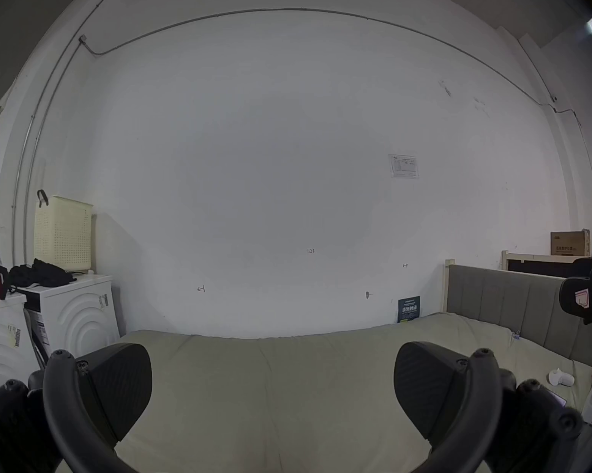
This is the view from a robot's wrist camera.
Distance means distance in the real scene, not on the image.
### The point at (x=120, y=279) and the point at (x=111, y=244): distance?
Best guess: 0.25 m.

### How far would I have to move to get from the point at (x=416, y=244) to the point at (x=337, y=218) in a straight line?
~0.56 m

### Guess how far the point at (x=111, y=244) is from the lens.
The point at (x=111, y=244) sits about 1.09 m away.

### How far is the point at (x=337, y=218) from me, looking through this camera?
It's 1.22 m away.

